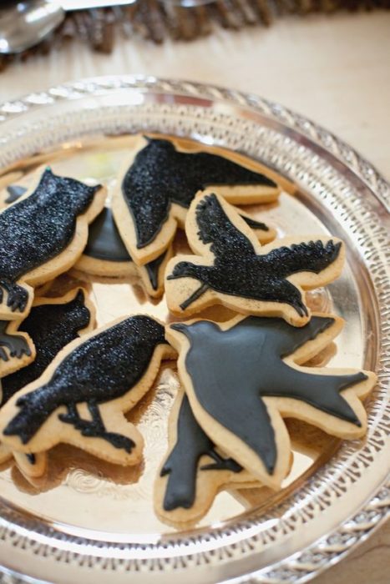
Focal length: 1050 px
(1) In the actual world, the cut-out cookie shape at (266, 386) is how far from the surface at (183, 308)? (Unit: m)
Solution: 0.060 metres
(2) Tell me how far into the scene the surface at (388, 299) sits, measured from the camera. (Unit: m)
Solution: It's 0.527 metres away.
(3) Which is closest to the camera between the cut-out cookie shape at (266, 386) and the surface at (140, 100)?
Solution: Going with the cut-out cookie shape at (266, 386).
